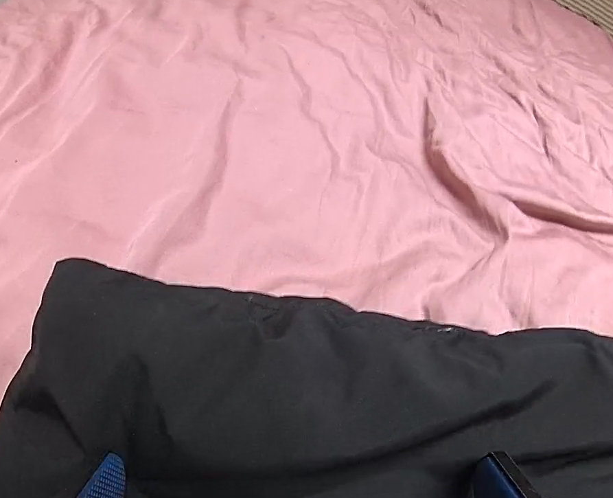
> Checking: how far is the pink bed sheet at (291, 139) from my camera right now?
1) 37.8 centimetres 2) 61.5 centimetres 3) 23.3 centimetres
3
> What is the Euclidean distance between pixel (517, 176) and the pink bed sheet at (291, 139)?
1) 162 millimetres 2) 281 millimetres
1
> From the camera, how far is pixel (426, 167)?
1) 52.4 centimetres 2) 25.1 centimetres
2
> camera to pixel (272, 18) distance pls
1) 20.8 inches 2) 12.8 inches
2
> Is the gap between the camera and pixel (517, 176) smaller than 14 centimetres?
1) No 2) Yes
1
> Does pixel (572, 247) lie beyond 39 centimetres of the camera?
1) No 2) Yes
1
